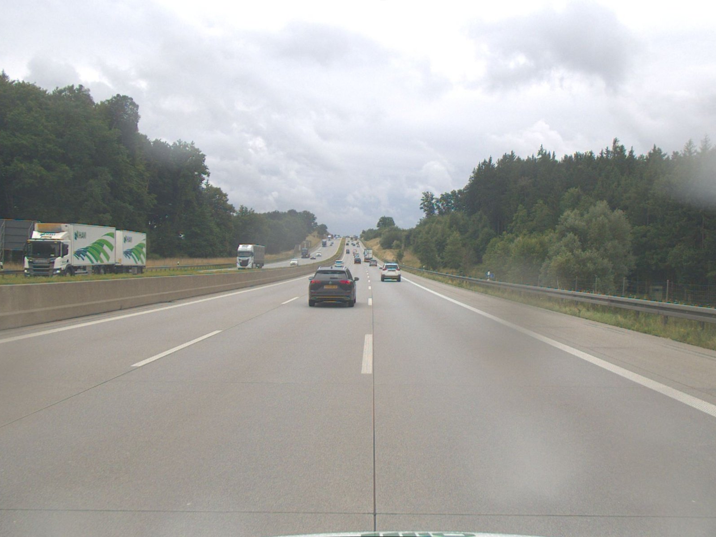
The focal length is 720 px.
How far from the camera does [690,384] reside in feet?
31.5

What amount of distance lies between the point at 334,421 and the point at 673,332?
12.0 m

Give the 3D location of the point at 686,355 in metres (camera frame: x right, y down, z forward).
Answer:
(5.91, 1.51, 12.85)

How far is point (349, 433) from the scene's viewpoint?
21.9ft

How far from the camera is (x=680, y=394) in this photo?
29.1ft

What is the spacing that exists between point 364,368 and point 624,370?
3.98m

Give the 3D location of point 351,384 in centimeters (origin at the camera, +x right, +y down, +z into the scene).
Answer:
(-8, 145, 950)

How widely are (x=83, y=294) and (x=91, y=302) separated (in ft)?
1.93

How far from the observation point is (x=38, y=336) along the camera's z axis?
15411 mm

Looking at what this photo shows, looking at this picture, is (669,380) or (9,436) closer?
(9,436)

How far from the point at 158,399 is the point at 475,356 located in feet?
19.5

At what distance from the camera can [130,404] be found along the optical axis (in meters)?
8.03

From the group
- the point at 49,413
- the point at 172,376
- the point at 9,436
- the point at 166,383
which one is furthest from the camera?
the point at 172,376

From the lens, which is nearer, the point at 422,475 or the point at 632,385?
the point at 422,475

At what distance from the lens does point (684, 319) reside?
17.9 meters

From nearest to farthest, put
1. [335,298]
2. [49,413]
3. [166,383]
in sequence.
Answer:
[49,413], [166,383], [335,298]

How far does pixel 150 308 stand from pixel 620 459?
21535mm

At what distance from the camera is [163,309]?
2442 cm

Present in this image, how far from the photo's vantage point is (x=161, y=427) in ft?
22.8

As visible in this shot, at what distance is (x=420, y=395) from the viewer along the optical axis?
8638mm

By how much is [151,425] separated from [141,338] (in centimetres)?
838

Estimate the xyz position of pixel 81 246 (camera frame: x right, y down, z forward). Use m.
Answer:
(-19.29, -1.48, 51.10)

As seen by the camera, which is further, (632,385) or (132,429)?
(632,385)
